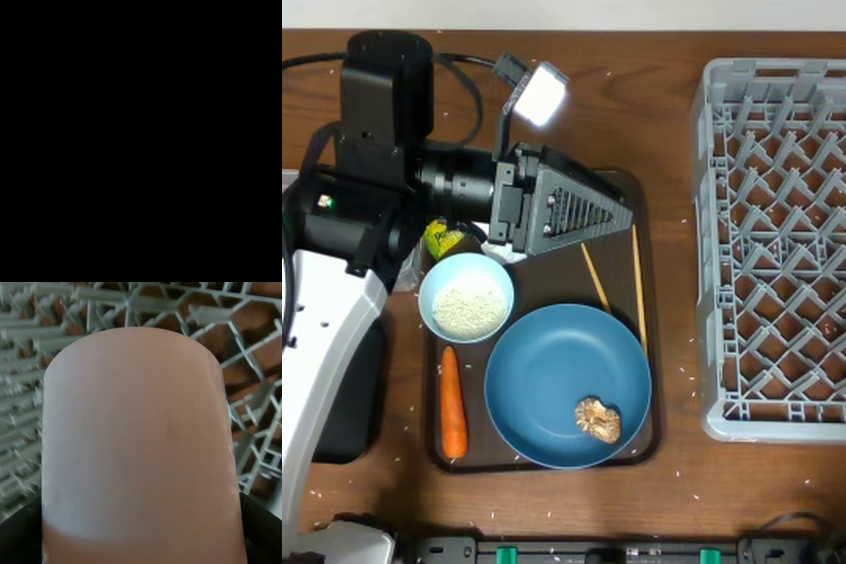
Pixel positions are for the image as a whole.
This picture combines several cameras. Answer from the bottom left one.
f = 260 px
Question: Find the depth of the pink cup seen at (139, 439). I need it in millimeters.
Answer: It's 68 mm away.

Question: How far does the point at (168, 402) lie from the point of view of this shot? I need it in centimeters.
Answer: Somewhere near 7 cm.

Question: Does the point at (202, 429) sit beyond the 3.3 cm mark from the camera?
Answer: Yes

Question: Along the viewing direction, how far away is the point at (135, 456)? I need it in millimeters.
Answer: 67 mm or so.

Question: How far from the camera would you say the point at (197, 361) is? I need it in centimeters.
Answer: Approximately 8 cm.

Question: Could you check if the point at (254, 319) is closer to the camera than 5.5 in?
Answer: No

